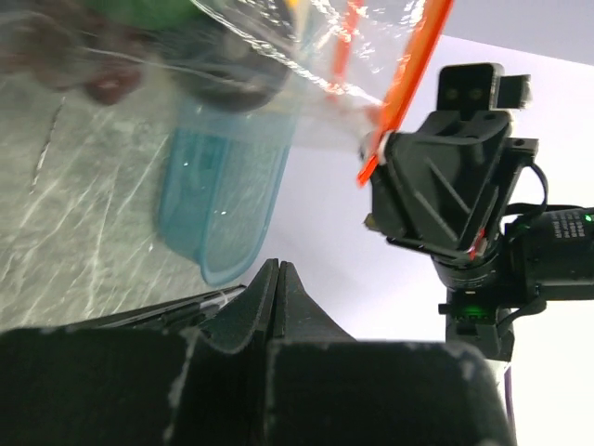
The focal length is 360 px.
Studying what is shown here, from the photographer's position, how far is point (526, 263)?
10.55 inches

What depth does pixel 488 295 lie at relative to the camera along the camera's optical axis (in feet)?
0.978

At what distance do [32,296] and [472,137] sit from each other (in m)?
0.326

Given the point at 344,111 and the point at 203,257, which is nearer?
the point at 344,111

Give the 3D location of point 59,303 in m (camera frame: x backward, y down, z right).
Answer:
(-0.298, 0.065, -0.196)

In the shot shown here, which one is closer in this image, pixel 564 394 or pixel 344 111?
pixel 344 111

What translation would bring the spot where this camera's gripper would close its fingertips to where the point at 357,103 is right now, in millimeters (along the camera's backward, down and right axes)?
(-13, -72, 34)

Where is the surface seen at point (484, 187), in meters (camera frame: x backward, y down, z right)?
(-0.215, -0.023, 0.112)

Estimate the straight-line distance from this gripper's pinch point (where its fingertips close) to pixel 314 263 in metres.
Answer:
0.723

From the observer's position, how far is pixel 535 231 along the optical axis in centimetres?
26.7

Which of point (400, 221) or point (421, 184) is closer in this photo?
point (421, 184)

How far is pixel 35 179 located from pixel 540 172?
1.127 feet

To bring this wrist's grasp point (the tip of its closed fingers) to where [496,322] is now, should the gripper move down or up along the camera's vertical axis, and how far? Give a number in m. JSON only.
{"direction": "down", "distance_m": 0.062}

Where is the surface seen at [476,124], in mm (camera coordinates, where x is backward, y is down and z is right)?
(-226, -63, 113)

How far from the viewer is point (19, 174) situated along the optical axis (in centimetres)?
23.1

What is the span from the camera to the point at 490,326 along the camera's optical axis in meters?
0.295

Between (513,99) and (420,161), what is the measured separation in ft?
0.448

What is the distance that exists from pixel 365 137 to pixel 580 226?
195mm

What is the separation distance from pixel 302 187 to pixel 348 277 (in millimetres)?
241

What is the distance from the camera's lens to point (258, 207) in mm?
719

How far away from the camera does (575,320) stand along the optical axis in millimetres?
727

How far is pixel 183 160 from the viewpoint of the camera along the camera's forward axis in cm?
42.5

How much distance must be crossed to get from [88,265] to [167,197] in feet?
0.371

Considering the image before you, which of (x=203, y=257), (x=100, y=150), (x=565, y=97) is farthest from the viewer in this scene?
(x=565, y=97)

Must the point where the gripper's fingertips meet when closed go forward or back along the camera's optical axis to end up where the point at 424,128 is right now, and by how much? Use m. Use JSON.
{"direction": "forward", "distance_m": 0.093}

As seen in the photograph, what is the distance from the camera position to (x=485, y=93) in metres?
0.262

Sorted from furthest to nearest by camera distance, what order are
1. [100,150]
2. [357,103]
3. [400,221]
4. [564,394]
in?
[564,394] > [100,150] > [400,221] > [357,103]
